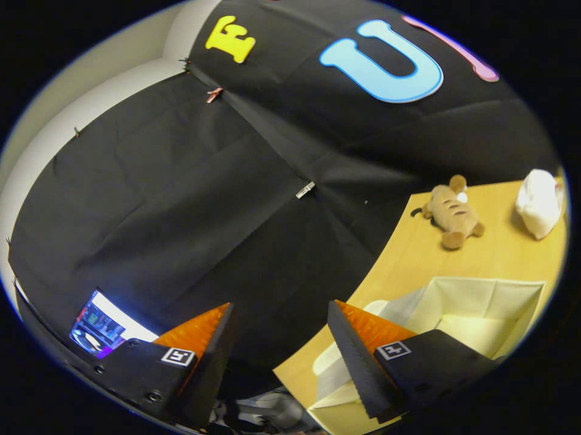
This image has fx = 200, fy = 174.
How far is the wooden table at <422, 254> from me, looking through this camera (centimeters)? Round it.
43 cm
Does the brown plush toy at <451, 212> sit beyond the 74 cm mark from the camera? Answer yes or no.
No
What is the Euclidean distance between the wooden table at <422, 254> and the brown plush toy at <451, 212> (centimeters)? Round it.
15 cm
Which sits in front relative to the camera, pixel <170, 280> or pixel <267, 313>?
Pixel <170, 280>
